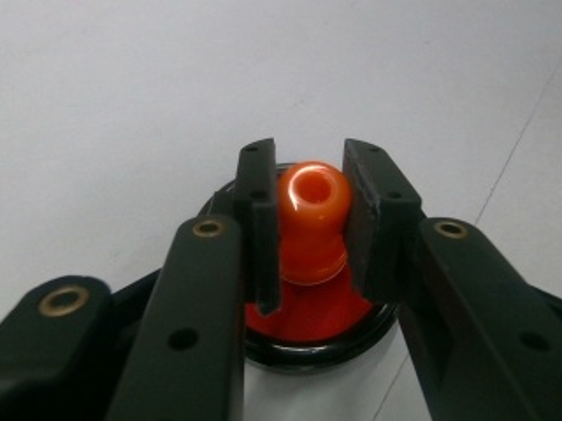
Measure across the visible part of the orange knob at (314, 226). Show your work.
True size ≈ 3.2 cm
Edge pixels: (314, 162), (314, 283)
Size in the image = 283 - 162 = 121 px
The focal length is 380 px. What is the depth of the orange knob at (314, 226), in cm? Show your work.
Distance = focal length · true size / size in the image = 380 · 3.2 / 121 = 10.0 cm
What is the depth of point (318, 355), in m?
0.100
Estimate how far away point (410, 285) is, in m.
0.077
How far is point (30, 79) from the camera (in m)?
0.175
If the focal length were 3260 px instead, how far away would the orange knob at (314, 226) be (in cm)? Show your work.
Distance = focal length · true size / size in the image = 3260 · 3.2 / 121 = 86.2 cm
